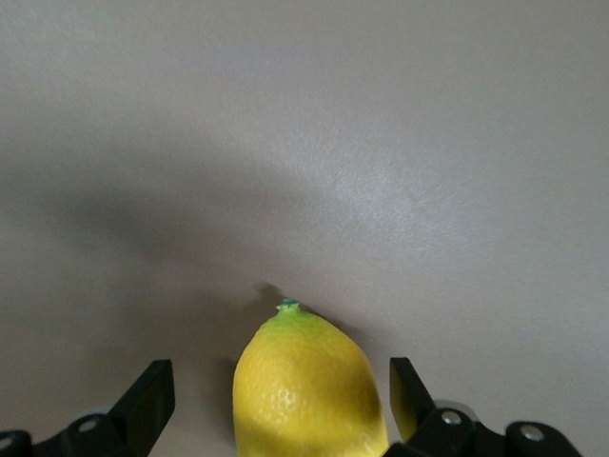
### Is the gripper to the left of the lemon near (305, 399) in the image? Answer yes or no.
Yes

